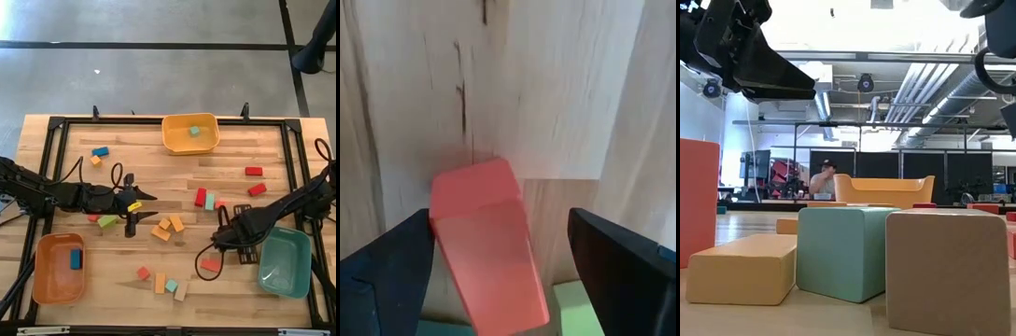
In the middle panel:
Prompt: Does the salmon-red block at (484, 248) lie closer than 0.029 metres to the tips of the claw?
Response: Yep.

